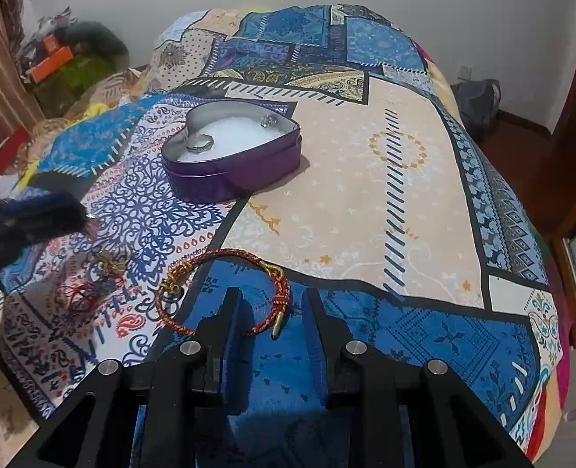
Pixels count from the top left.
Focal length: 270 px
Looking through the camera, the point at x=314, y=159 is about 21.0 cm away.
The 3D distance between the patchwork bedspread at x=386, y=203 and the point at x=290, y=91 comes to 17.7 cm.
Relative to the camera, the patchwork bedspread at x=386, y=203 sits at a depth of 18.0 cm.
The z-distance from the camera to the point at x=379, y=36 is 52.9 cm.
Behind the point at x=338, y=402, at a greater camera distance, sits the point at x=246, y=381, by 2.4 cm.
